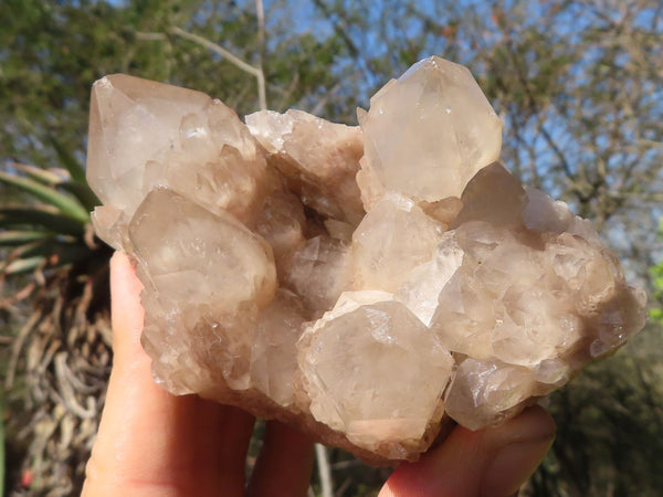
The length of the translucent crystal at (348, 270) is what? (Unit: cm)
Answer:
~13.0cm.
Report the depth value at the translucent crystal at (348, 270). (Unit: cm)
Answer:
~21.0cm.
